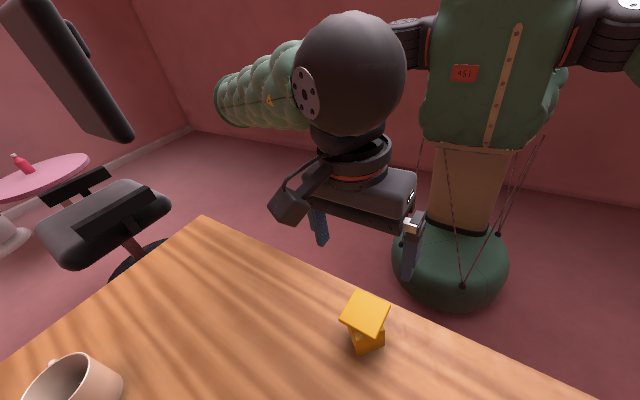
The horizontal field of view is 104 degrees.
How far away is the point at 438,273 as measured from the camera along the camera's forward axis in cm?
111.2

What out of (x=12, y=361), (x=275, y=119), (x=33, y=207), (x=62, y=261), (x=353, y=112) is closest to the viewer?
(x=353, y=112)

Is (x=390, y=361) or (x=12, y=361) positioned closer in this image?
(x=390, y=361)

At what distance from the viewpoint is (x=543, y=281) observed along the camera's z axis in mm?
1233

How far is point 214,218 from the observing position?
2026 mm

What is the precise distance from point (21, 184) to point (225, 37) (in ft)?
6.569

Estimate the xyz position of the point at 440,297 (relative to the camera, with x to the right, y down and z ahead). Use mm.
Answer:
(532, 430, 1120)

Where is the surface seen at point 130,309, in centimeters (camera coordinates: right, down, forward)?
(-42.6, 24.6, 57.0)

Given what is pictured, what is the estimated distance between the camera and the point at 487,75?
0.655m

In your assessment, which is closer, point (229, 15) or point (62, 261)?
point (62, 261)

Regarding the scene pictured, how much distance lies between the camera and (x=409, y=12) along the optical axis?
153.6 cm

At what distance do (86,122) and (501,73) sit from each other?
1.641 m

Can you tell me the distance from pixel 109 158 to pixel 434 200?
12.033 ft

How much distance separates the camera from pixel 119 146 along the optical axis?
10.316 ft

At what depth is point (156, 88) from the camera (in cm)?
332.0

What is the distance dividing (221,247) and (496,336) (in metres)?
1.182

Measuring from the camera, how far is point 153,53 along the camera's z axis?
3200 millimetres

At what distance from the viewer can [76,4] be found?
256.3 cm

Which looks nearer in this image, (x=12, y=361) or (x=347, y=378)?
(x=347, y=378)

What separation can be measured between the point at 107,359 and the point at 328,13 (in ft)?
7.021

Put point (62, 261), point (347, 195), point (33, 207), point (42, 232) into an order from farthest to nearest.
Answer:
1. point (33, 207)
2. point (42, 232)
3. point (62, 261)
4. point (347, 195)

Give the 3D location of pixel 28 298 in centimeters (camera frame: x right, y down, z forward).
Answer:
(-190.5, 64.4, 165.8)

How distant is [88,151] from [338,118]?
385.7 centimetres
